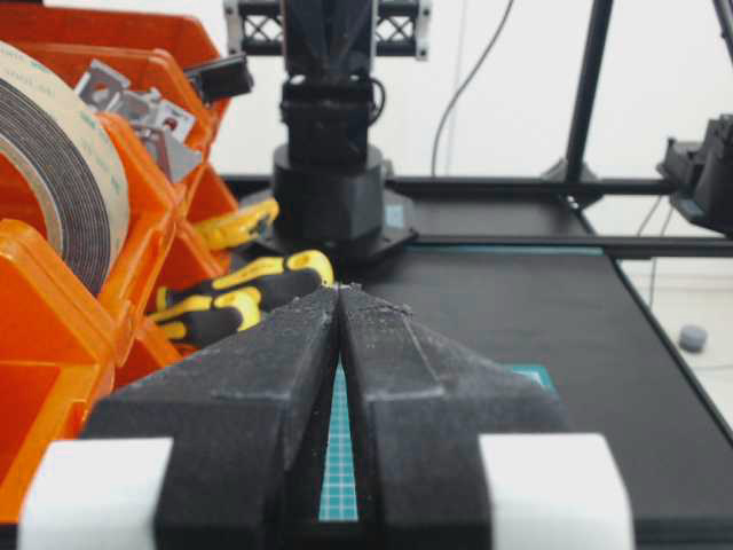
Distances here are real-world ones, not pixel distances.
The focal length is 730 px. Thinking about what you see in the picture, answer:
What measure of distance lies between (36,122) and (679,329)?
2.065 m

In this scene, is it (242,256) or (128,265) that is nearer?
(128,265)

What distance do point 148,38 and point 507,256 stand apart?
1.523 ft

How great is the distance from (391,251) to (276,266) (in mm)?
390

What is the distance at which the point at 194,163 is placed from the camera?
1.193 ft

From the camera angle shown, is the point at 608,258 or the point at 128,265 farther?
the point at 608,258

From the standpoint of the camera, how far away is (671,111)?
2.001 meters

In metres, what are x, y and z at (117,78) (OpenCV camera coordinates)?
(-0.117, -0.095, 0.360)

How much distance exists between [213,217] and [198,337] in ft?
0.525

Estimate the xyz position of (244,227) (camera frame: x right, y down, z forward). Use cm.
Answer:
(-7.5, -3.0, 50.4)

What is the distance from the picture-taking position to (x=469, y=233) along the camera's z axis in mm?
855

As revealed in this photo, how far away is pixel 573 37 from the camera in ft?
6.411

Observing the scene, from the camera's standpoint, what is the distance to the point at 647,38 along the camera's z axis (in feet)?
6.191

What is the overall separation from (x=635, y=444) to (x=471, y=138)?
156.6 cm

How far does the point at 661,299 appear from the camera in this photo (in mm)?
2147

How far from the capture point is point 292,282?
1.337 feet

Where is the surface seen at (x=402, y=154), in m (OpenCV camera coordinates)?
(0.138, -0.326, 2.038)

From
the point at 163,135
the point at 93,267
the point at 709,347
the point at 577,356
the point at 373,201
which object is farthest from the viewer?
the point at 709,347

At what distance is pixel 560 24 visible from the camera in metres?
1.931

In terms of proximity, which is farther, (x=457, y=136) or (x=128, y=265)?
(x=457, y=136)

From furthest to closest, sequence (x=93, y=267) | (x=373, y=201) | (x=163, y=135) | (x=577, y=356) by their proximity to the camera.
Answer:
(x=373, y=201) > (x=577, y=356) > (x=163, y=135) > (x=93, y=267)

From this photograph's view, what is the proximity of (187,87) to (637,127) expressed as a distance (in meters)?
1.839

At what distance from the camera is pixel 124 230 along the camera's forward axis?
0.906ft
